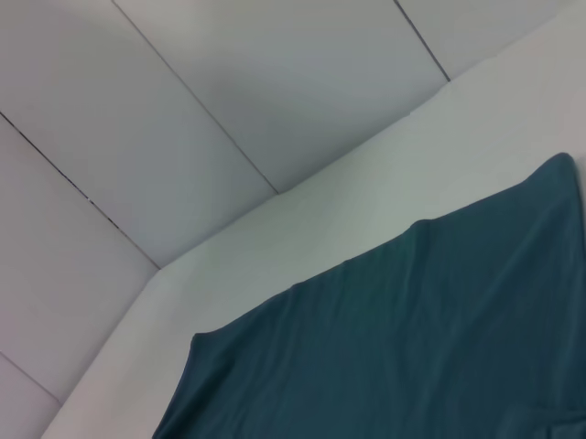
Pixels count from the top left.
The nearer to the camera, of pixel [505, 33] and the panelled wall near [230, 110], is pixel [505, 33].
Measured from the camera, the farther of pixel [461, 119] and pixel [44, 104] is pixel [44, 104].
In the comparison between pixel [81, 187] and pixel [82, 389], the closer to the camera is pixel [82, 389].
